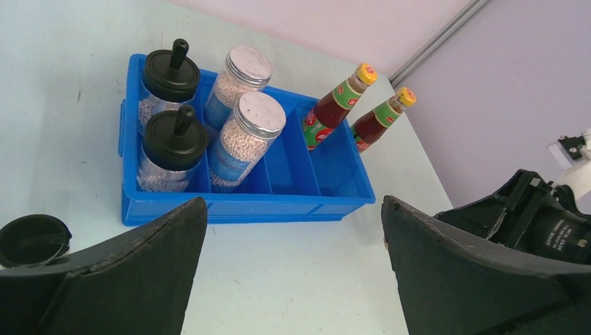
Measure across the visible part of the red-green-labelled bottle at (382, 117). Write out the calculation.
Real size ≈ 3.9 cm
Edge pixels: (375, 108), (389, 126)
Size in pixels = √((389 - 375)² + (126 - 108)²) = 23 px
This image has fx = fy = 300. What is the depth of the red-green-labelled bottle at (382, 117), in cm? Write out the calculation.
Distance = focal length · real size / size in pixels = 300 · 3.9 / 23 = 50.9 cm
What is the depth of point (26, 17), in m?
0.40
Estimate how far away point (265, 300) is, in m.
0.38
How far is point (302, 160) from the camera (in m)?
0.49
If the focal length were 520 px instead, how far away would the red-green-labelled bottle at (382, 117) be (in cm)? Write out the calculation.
Distance = focal length · real size / size in pixels = 520 · 3.9 / 23 = 88.2 cm
